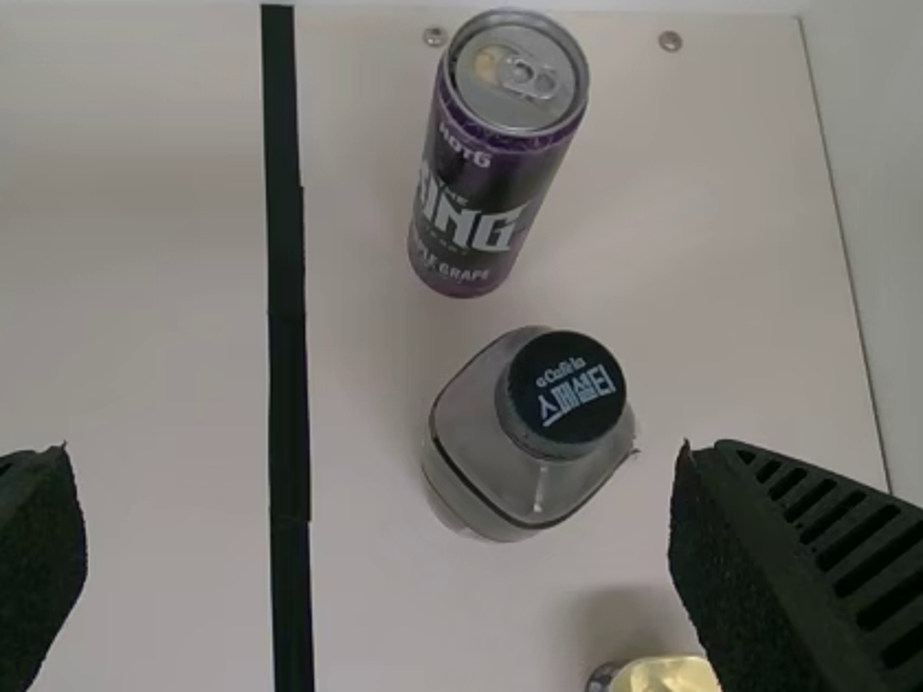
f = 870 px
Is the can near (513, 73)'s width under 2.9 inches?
Yes

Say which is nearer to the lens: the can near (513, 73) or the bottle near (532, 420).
The bottle

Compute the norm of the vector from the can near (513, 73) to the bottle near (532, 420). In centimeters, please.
13.5 centimeters

